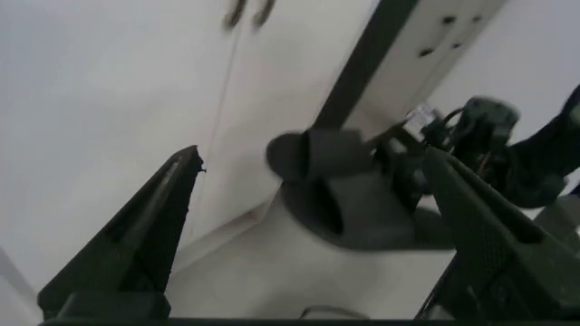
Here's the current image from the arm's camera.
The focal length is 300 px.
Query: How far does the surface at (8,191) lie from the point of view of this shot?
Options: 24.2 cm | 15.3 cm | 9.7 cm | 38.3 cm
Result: 15.3 cm
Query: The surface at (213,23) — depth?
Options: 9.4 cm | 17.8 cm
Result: 17.8 cm
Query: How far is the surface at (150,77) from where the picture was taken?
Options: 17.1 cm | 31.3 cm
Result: 17.1 cm
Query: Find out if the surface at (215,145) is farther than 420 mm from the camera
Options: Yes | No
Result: No
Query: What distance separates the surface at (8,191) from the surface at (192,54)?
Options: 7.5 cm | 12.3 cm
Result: 12.3 cm
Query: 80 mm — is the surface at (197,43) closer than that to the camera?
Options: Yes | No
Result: No
